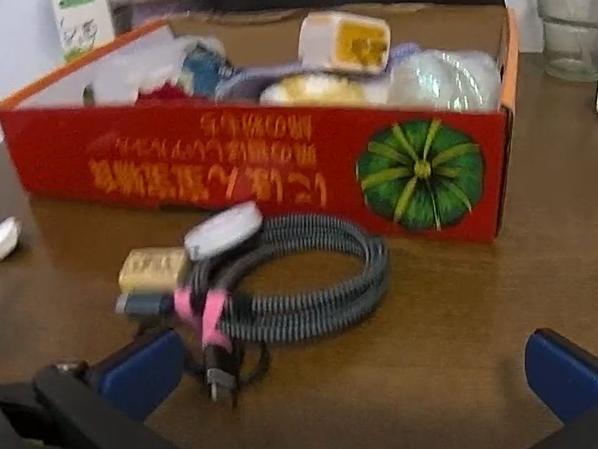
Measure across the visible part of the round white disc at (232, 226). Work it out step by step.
True size ≈ 4.0 cm
Opposite edges: (186, 251), (260, 213)
Size in pixels = √((260 - 186)² + (251 - 213)²) = 83 px
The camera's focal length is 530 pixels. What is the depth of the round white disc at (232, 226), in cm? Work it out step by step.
Distance = focal length · true size / size in pixels = 530 · 4.0 / 83 = 25.5 cm
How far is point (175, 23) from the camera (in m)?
0.477
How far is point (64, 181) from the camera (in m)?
0.309
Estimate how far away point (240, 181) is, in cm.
26.8
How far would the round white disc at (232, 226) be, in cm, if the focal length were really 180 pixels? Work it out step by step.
Distance = focal length · true size / size in pixels = 180 · 4.0 / 83 = 8.7 cm
